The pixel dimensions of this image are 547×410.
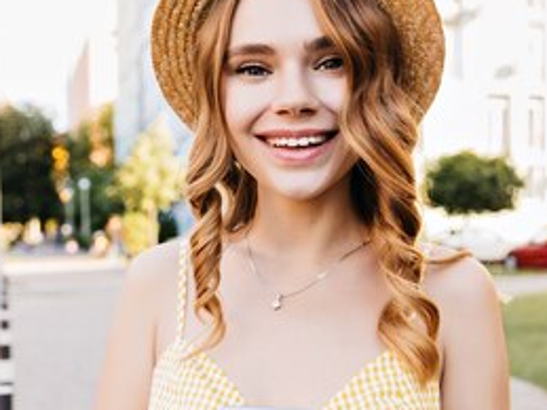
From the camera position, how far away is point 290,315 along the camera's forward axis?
1613 millimetres

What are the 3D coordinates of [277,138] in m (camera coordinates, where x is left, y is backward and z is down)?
(-0.01, -1.56, -0.11)

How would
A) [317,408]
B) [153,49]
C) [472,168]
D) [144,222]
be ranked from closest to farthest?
[317,408] → [153,49] → [472,168] → [144,222]

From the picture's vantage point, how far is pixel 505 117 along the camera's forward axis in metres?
37.9

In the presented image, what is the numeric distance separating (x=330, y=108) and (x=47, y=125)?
68.7 meters

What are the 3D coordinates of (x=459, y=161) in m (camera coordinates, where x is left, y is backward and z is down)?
(-6.00, -31.73, -1.38)

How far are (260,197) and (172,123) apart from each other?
170ft

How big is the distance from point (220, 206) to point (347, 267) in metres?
0.28

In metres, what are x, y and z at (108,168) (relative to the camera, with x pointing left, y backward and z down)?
(11.44, -66.70, -2.56)

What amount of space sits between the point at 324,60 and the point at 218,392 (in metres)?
0.55

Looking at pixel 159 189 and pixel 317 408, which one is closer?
pixel 317 408

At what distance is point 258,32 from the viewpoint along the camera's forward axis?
1.57 m

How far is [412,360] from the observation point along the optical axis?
4.87ft

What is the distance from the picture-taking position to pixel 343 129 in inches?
60.4

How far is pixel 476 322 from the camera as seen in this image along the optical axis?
61.9 inches

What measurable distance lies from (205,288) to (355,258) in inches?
10.5

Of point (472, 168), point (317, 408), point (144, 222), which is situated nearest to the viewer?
point (317, 408)

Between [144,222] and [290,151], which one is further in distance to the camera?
[144,222]

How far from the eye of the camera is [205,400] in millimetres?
1488

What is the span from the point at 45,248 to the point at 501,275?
52285 mm

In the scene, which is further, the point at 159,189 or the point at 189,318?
the point at 159,189

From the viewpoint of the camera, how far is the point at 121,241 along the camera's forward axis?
138 feet

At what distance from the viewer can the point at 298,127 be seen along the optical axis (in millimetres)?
1539
